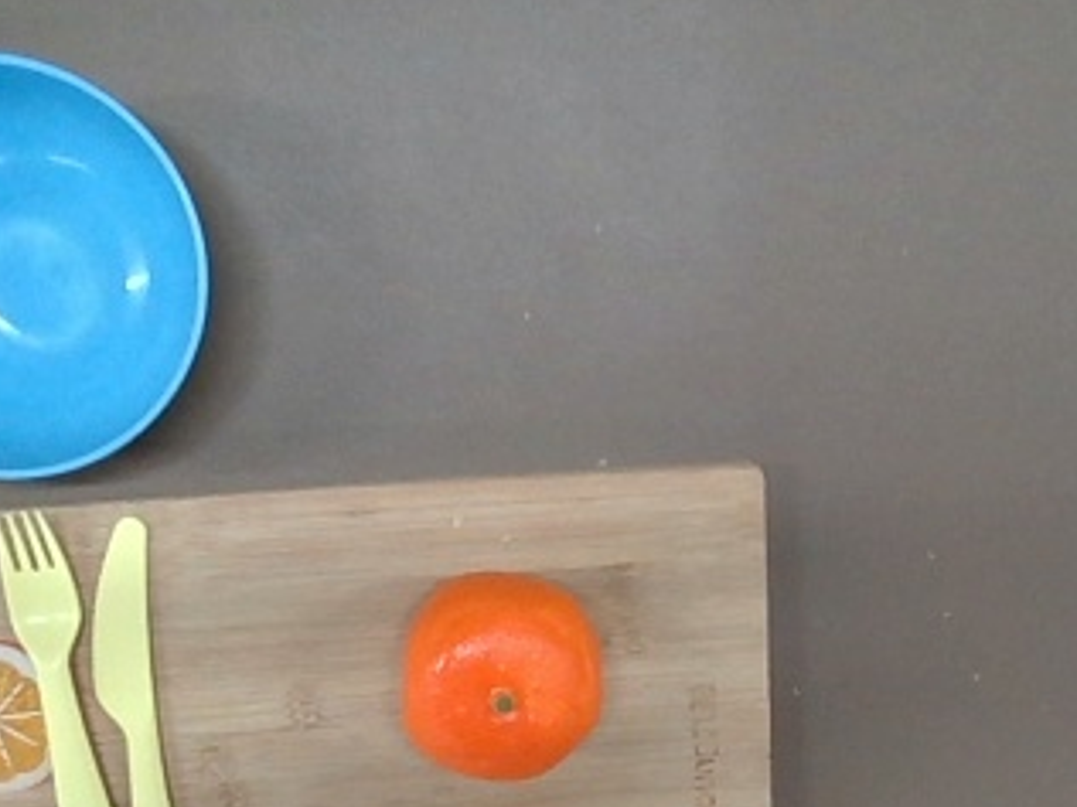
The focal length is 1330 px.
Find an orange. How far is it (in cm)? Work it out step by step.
Location: (502, 669)
Opposite edges: (504, 573), (504, 778)
Apparent size = 778 - 573 = 205 px
True size ≈ 7.2 cm
Distance = focal length · true size / apparent size = 1330 · 7.2 / 205 = 46.7 cm
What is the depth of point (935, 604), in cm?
52.5
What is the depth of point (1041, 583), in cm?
52.6
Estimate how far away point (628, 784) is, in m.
0.518
